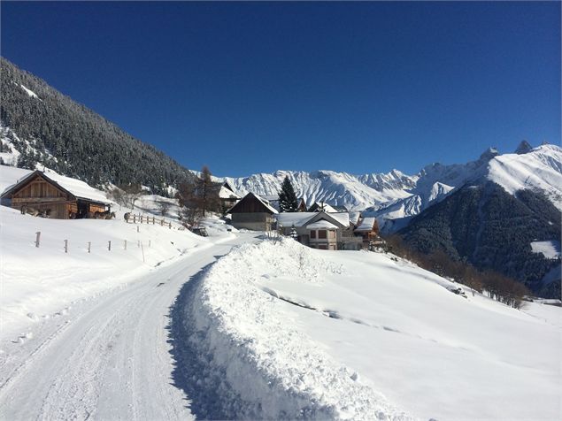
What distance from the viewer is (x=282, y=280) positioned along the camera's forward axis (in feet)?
87.3

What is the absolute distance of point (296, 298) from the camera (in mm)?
21250

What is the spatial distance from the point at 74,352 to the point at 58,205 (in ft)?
163

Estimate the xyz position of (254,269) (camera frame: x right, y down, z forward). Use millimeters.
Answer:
(-2002, 4437, 28344)

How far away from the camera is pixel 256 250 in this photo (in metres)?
33.1

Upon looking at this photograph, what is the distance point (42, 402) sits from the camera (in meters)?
7.60

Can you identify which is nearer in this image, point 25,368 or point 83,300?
point 25,368

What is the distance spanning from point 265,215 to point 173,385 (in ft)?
230

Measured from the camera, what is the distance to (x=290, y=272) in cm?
3114

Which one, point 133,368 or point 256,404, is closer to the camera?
point 256,404

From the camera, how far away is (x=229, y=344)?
9719mm

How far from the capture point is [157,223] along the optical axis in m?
56.6

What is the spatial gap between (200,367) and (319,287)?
18.3 meters

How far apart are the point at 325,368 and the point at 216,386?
2.49m

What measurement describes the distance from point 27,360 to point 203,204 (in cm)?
6902

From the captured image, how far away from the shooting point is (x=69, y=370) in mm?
9188

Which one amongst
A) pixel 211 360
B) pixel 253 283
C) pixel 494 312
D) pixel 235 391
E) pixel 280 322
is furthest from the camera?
pixel 494 312

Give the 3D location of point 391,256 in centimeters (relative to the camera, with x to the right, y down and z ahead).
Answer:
(1997, 823, 6788)

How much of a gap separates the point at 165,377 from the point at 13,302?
30.8 ft

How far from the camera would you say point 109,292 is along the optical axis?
19.1 m

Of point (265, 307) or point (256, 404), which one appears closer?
point (256, 404)

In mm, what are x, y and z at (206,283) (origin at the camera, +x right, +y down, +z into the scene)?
(-3602, 3538, 18219)

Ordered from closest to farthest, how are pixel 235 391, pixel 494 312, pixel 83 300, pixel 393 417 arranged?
pixel 393 417 < pixel 235 391 < pixel 83 300 < pixel 494 312
